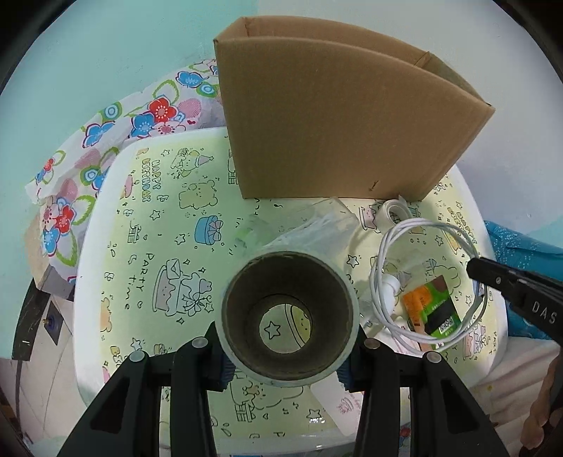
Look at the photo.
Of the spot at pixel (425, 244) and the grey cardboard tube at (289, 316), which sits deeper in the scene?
the spot at pixel (425, 244)
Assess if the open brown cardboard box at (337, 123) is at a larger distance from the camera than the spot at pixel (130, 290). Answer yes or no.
no
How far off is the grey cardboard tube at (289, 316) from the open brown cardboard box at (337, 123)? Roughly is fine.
about 7 inches
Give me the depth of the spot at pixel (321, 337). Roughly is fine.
about 4 inches
